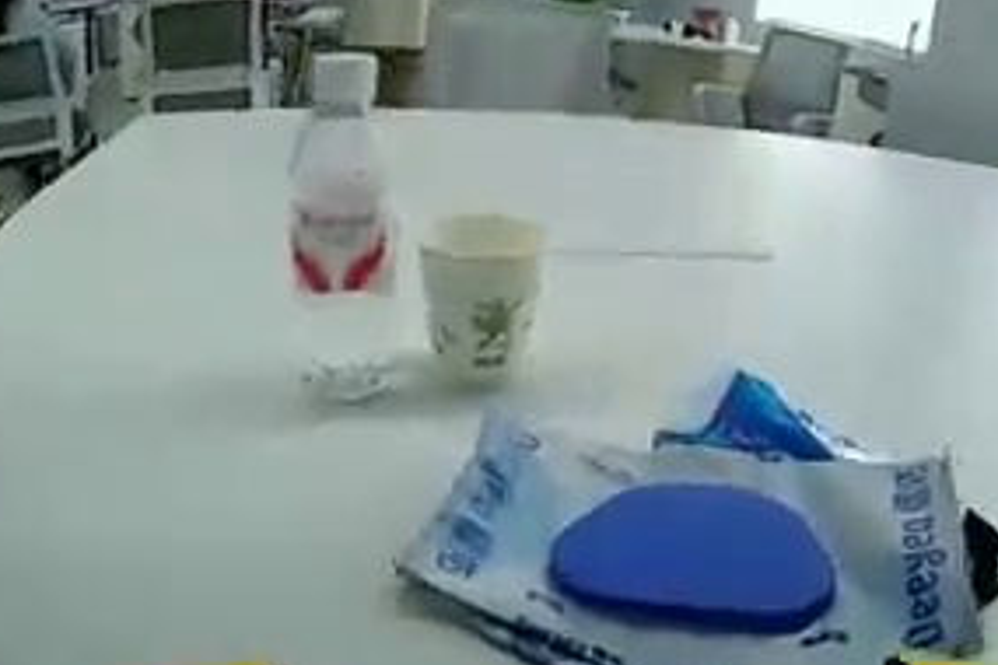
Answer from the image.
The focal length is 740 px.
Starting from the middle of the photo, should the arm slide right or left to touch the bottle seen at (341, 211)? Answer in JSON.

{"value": "left"}

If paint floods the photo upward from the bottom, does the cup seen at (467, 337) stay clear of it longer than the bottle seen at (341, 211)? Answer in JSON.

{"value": "no"}

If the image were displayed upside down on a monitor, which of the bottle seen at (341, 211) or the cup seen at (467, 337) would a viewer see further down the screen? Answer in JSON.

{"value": "the bottle"}

